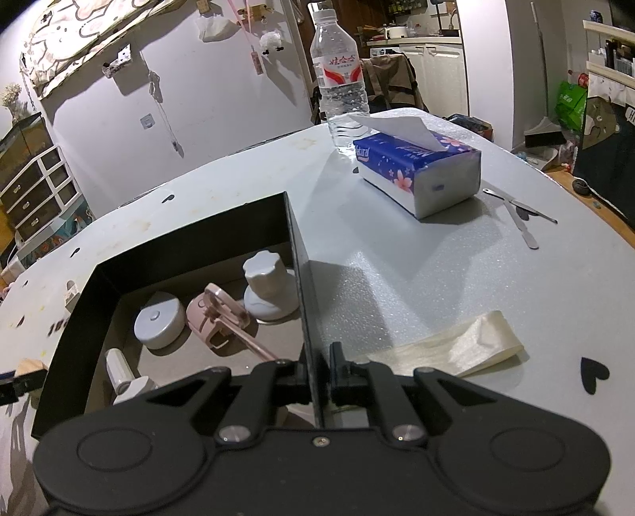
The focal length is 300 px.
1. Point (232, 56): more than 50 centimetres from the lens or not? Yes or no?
yes
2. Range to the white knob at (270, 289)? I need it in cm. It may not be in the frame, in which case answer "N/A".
Close to 20.5 centimetres.
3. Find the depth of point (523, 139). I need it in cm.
Maybe 124.4 centimetres.
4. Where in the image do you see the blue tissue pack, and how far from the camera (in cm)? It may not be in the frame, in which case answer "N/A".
(417, 170), 23.0 centimetres
